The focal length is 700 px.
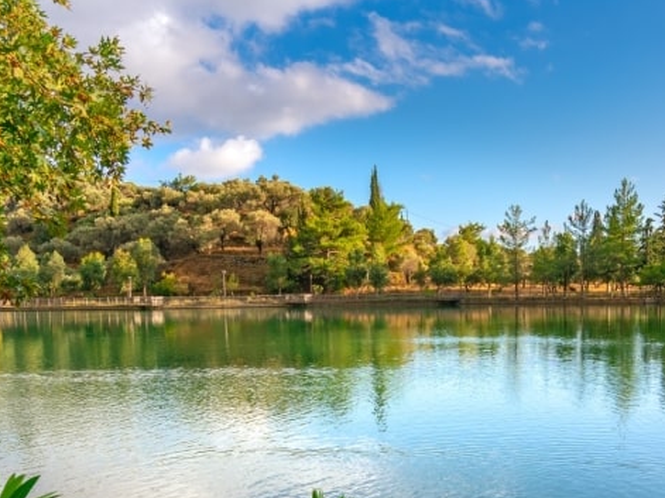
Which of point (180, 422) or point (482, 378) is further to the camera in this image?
point (482, 378)

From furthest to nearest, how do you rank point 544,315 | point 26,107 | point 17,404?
point 544,315
point 17,404
point 26,107

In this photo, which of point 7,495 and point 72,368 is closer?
point 7,495

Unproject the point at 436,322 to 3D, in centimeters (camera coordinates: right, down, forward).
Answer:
(923, 645, 6016)

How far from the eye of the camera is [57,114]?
24.4 feet

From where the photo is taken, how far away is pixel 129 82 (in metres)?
7.83

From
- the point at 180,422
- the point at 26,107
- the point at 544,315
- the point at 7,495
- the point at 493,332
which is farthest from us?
the point at 544,315

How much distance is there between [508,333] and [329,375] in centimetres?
2246

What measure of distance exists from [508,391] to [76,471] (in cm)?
1369

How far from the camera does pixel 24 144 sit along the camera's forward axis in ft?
24.0

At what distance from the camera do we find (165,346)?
42534 mm

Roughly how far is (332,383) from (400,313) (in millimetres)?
50058

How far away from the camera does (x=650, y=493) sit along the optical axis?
37.5ft

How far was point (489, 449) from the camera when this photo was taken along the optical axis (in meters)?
15.2

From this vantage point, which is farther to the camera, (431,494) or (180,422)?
(180,422)

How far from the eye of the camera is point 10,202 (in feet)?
26.4

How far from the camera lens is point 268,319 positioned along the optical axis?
67.7m

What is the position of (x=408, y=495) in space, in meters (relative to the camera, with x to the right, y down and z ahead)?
(1.38, 4.45, 12.11)

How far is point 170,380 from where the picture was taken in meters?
27.7

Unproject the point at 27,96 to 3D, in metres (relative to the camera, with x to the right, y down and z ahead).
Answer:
(-2.87, -1.41, 7.56)

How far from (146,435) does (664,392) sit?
15739mm

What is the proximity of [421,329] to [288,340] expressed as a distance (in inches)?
492

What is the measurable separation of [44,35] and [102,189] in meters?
1.58
